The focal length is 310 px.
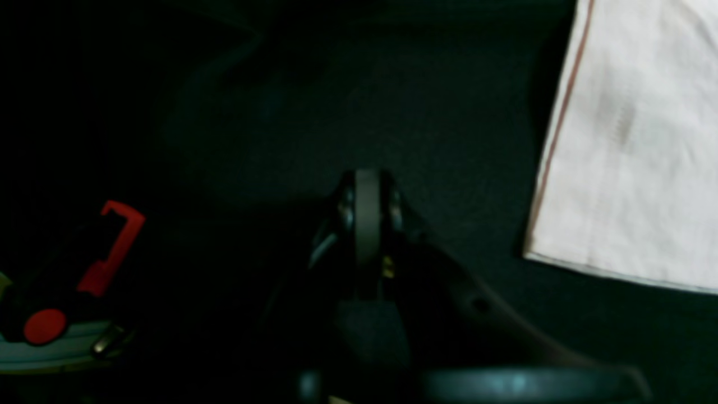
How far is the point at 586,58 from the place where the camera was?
121 millimetres

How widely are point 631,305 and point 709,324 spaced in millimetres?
21

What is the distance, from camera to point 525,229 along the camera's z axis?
0.119 meters

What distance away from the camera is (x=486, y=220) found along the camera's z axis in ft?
0.410

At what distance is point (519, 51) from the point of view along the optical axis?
13.2cm

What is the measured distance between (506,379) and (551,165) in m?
0.100

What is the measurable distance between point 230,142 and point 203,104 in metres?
0.038

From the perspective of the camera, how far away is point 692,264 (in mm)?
97

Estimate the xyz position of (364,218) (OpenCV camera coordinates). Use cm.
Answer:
(0.0, 0.4, 10.2)

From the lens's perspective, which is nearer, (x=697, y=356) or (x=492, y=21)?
(x=697, y=356)

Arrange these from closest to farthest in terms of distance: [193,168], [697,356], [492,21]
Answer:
1. [697,356]
2. [492,21]
3. [193,168]

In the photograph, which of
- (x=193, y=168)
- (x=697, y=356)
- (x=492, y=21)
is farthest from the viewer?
(x=193, y=168)

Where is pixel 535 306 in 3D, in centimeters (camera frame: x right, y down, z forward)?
(6.4, 3.8, 11.5)

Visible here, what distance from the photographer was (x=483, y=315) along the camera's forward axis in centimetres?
6.2

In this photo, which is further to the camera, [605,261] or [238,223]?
[238,223]

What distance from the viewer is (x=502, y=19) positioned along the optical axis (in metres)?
0.137

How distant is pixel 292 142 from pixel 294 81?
0.125 ft

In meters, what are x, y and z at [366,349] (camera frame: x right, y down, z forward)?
(0.001, 0.062, 0.131)

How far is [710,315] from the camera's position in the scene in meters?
0.096

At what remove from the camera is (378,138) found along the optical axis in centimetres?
14.9

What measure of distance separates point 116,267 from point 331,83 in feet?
0.573

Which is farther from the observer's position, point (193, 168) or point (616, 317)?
point (193, 168)

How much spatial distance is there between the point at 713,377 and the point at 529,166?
0.286 feet
